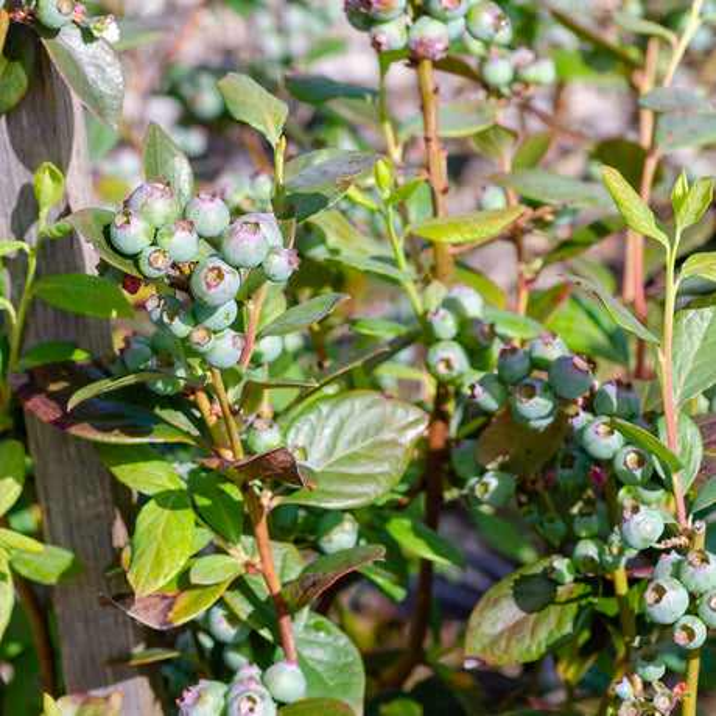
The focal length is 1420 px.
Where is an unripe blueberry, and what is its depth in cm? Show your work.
Location: (154, 203)
Edges: (131, 193), (181, 214)
Size in the image = √((181 - 131)² + (214 - 193)²) = 54 px
Real size ≈ 1.2 cm
Distance from the camera = focal length · real size / size in the image = 1420 · 1.2 / 54 = 31.6 cm
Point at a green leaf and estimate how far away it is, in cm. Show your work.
Location: (355, 445)
Edges: (287, 498), (417, 408)
Size in the image = √((417 - 287)² + (498 - 408)²) = 158 px
Real size ≈ 4.5 cm
Distance from the camera = focal length · real size / size in the image = 1420 · 4.5 / 158 = 40.4 cm
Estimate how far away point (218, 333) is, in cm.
33.4
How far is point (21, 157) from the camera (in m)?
0.395
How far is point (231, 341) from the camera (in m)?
0.334
